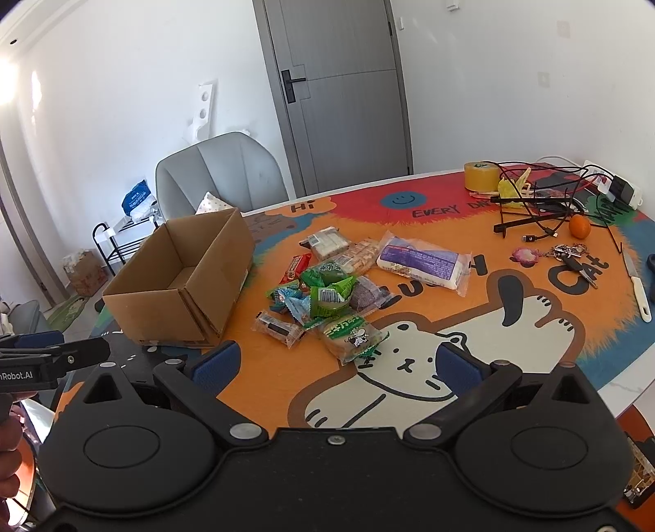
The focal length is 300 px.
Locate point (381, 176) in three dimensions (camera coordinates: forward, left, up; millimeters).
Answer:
(2139, -332, 680)

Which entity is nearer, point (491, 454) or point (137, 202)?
point (491, 454)

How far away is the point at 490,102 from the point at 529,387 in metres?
1.251

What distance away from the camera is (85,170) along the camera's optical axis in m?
1.682

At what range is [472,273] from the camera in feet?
1.262

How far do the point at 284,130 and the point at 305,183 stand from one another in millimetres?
415

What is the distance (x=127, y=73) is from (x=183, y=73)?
454 mm

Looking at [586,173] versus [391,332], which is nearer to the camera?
[391,332]

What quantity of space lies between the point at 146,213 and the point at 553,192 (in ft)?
7.376

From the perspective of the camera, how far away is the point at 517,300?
32.6cm

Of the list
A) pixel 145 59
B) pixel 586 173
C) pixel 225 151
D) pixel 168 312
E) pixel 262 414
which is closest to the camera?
pixel 262 414

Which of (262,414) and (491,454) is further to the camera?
(262,414)

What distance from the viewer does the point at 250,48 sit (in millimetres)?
1505

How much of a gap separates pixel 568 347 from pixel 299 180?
2.011 m

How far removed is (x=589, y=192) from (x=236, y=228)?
2.476 feet

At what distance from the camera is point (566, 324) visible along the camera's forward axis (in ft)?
0.909

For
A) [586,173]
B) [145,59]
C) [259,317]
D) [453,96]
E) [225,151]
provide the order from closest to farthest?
[259,317] → [586,173] → [225,151] → [453,96] → [145,59]

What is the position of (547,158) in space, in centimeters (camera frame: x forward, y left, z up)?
(68.8, -61.4, 32.5)

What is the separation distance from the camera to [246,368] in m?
0.321

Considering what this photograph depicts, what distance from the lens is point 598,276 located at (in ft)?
1.046

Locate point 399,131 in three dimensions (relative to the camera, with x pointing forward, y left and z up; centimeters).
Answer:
(196.4, -44.7, 97.1)

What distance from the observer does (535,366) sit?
0.820ft

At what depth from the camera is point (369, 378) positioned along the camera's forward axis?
0.941 feet
